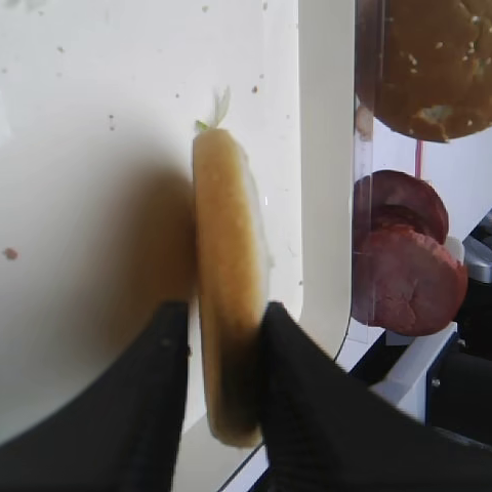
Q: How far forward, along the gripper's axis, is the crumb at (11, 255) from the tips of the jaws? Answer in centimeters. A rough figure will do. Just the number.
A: 2
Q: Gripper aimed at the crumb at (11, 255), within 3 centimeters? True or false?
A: false
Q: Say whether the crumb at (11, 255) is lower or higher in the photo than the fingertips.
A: higher
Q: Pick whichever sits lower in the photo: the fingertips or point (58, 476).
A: point (58, 476)
